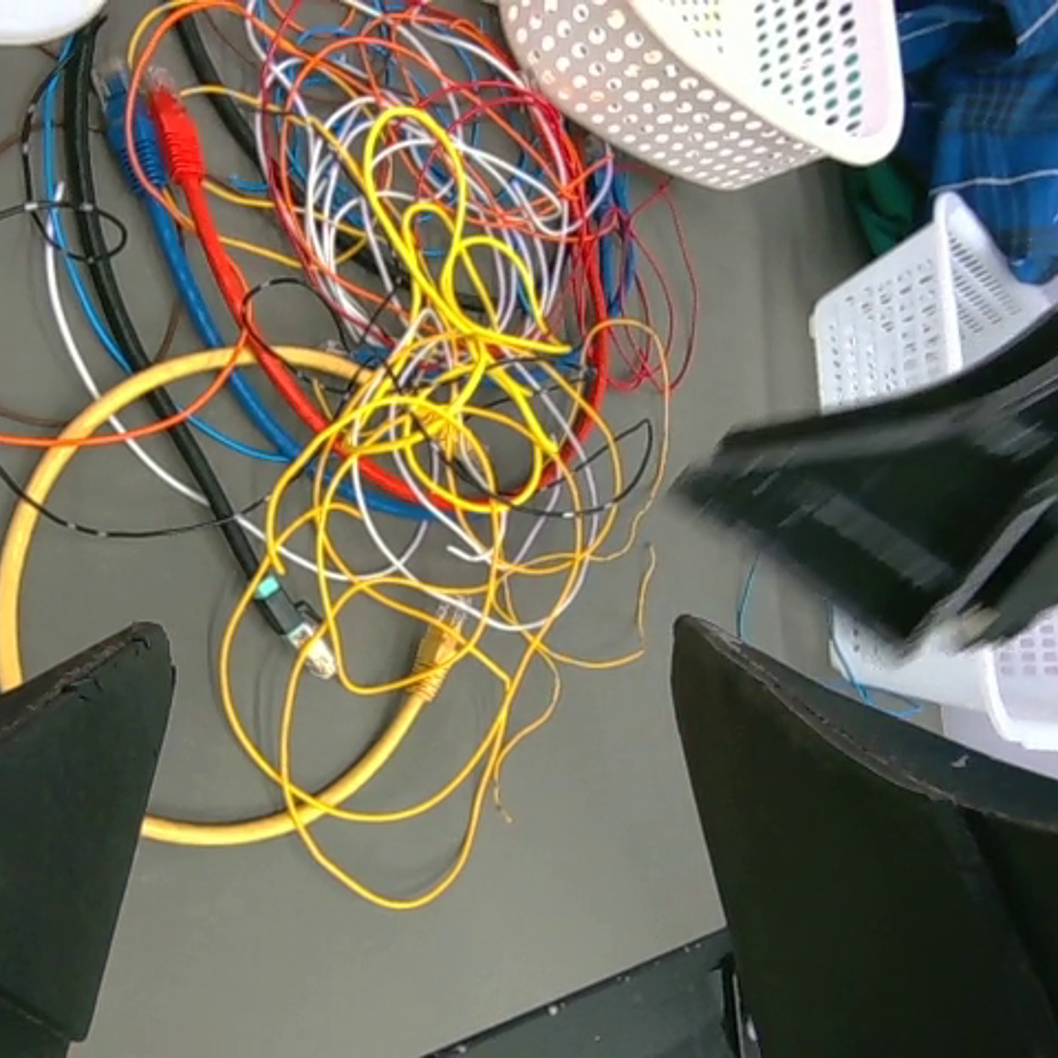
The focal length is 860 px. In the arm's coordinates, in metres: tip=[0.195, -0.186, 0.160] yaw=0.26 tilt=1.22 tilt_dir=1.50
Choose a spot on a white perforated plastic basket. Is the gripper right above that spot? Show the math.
White perforated plastic basket: at (726, 93)
Where the gripper would land: (94, 677)
Error right in the picture ≈ 0.219 m
Error up in the picture ≈ 0.257 m
Picture right, in the arm's axes = (cos(yaw), sin(yaw)) = (cos(0.26), sin(0.26)) = (0.966, 0.257)
Picture up, in the arm's axes = (-sin(yaw), cos(yaw)) = (-0.257, 0.966)
Move = error right × picture right + error up × picture up = 0.219 × (0.966, 0.257) + 0.257 × (-0.257, 0.966) = (0.146, 0.305) m
New position = tip + move = (0.195, -0.186) + (0.146, 0.305) = (0.341, 0.119) m
Distance to move = √(0.146² + 0.305²) = 0.338 m
Lined up (within 0.02 m)? 0.338 ≥ 0.02, so no
